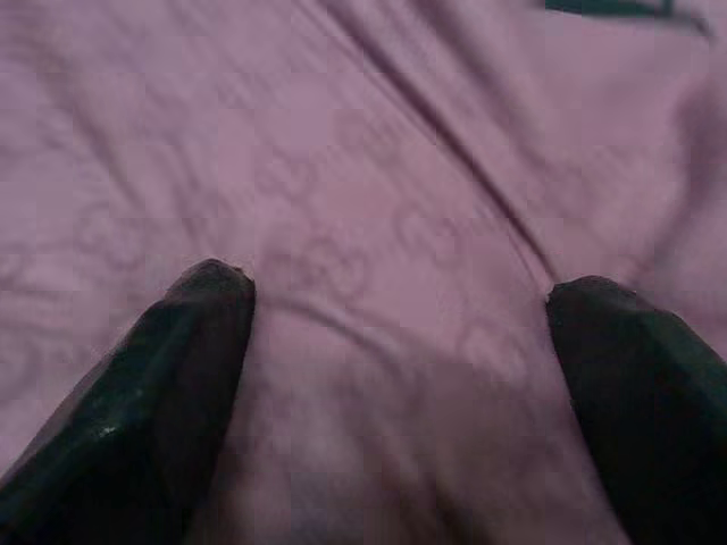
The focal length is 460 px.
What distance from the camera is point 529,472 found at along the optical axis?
82mm

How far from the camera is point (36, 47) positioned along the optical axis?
0.114m

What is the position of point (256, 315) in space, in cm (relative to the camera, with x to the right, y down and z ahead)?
(-2.2, 1.0, 9.6)

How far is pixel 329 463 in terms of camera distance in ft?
0.274

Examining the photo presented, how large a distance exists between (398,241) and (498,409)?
0.136 feet

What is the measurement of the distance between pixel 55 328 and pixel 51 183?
0.033m

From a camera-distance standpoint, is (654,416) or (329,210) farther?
(329,210)

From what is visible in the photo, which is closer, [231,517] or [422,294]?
[231,517]

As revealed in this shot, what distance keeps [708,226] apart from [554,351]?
4.7cm

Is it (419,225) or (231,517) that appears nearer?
(231,517)

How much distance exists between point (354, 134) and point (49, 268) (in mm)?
73

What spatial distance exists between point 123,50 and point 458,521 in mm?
130

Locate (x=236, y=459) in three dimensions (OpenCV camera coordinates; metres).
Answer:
(-0.022, 0.034, 0.082)

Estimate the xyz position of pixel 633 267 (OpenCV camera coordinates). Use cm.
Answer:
(6.2, 0.0, 10.5)

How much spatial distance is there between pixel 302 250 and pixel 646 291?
0.253 ft

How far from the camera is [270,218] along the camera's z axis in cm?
10.7

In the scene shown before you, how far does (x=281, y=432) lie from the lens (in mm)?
86

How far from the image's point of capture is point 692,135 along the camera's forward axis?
11.0 cm

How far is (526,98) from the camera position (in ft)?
0.363

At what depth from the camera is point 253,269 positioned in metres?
0.100

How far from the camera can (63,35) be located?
0.116 metres
